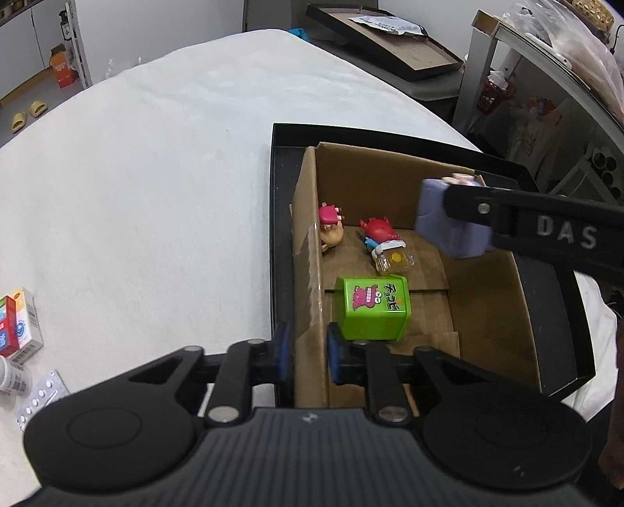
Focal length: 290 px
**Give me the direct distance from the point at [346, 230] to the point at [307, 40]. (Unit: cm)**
Approximately 60.0 centimetres.

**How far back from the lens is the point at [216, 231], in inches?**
Approximately 10.3 inches.

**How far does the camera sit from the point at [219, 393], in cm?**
Approximately 6.8 centimetres.

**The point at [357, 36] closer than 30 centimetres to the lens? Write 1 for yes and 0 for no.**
0

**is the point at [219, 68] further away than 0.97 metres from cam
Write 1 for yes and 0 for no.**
0

